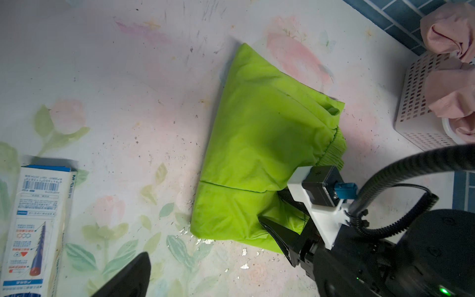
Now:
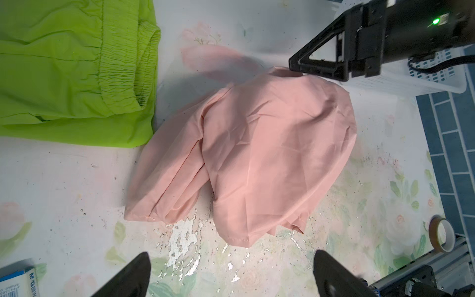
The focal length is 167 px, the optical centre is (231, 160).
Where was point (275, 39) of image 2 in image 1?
[351, 61]
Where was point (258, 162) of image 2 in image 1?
moved
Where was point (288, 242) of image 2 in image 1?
hidden
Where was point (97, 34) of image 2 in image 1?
out of view
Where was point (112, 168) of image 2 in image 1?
[175, 112]
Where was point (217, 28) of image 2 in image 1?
[305, 27]
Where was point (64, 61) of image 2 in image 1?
out of view
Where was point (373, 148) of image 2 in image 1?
[403, 202]
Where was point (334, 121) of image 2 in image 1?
moved
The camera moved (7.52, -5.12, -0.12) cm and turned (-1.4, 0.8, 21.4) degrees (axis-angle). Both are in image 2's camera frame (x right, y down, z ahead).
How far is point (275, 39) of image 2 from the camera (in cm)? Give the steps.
Same point in image 1: (351, 61)
Lens distortion: small, but non-square pixels can throw off triangulation
Estimated depth ~ 40.2 cm
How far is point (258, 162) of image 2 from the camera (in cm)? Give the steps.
Same point in image 1: it moved, so can't triangulate
Estimated depth ~ 21.3 cm
